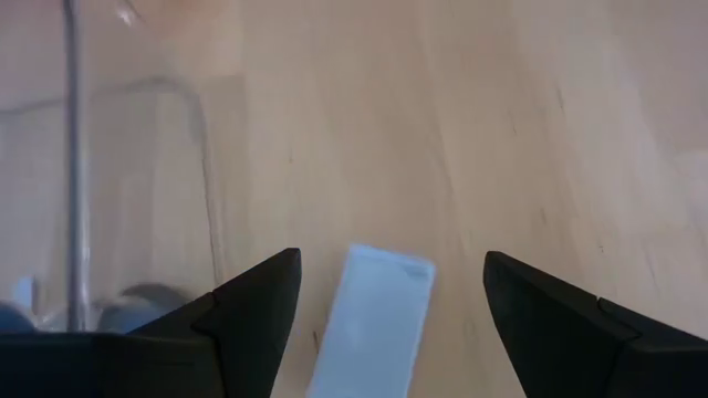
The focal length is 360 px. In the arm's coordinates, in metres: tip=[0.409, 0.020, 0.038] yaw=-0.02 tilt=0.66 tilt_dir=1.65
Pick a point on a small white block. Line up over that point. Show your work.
Small white block: at (376, 315)
Where the gripper would land: (390, 274)
Gap right in the image ≈ -0.006 m
Gap up in the image ≈ -0.014 m
Image right, in the arm's axes = (cos(yaw), sin(yaw)) = (cos(-0.02), sin(-0.02)) = (1.000, -0.020)
Image up, in the arm's axes = (-sin(yaw), cos(yaw)) = (0.020, 1.000)
Move = gap right · image right + gap up · image up = -0.006 · (1.000, -0.020) + (-0.014) · (0.020, 1.000) = (-0.006, -0.014) m
Goal = tip + move = (0.409, 0.020) + (-0.006, -0.014) = (0.403, 0.006) m
Length of the move = √((-0.006)² + (-0.014)²) = 0.015 m
Lined up before the move (within 0.02 m)? 0.015 < 0.02, so yes
